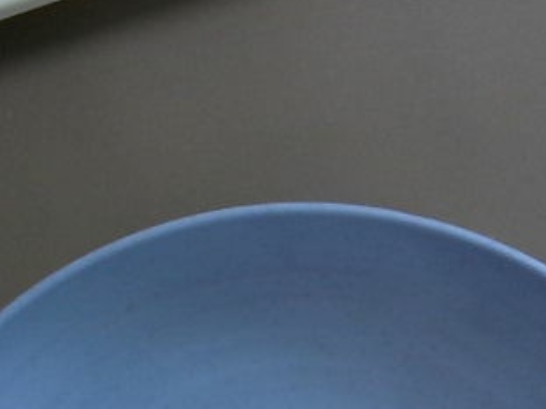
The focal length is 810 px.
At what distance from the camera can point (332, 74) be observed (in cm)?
23.7

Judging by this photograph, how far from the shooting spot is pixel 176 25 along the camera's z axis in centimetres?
24.2

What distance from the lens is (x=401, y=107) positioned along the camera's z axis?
23.4cm

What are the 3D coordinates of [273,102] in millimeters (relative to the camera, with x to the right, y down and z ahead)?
(0, -29, 237)

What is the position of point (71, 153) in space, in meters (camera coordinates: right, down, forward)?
(-0.059, -0.015, 0.239)

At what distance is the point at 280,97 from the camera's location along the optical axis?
0.237 metres

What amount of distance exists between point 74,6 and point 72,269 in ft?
0.285

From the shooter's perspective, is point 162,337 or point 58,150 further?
point 58,150

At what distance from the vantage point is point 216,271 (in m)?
0.209

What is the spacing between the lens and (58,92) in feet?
0.793

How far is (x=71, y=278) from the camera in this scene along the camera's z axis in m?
0.202

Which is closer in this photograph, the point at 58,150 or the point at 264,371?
the point at 264,371

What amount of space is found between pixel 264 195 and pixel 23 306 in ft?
0.240

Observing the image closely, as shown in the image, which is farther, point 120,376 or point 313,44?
point 313,44

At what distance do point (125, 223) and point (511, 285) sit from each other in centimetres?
10.9

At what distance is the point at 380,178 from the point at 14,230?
107 mm

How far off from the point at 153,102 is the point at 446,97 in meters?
0.084

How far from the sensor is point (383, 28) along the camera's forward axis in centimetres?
23.8

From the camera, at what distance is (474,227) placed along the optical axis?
0.742 feet

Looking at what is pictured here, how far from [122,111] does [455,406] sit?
0.413ft

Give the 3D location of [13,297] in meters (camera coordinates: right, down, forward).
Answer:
(-0.075, 0.027, 0.233)
